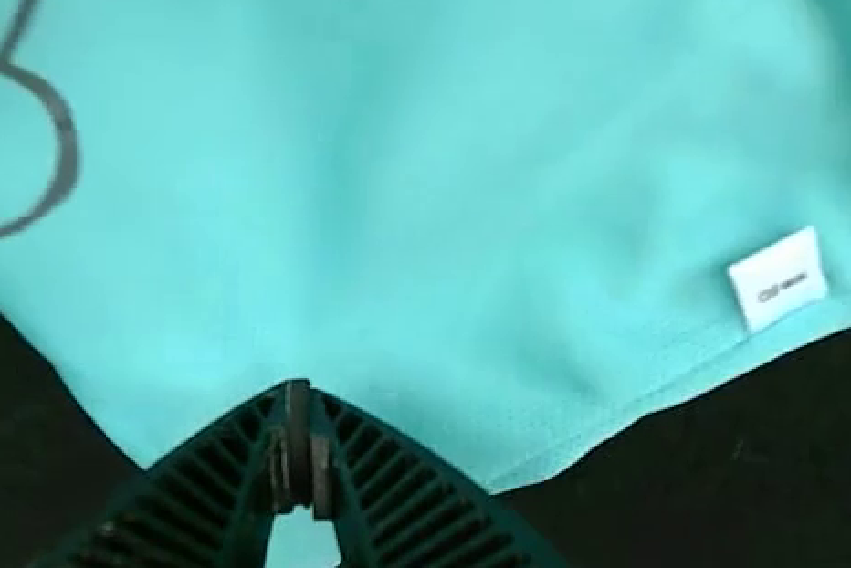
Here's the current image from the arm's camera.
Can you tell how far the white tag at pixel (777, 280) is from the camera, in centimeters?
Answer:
15.4 cm.
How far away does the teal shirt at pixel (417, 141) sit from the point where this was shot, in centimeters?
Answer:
14.4 cm.
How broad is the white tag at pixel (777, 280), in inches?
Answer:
0.6 in.
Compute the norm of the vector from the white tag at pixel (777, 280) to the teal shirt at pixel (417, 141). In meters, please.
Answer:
0.071 m.
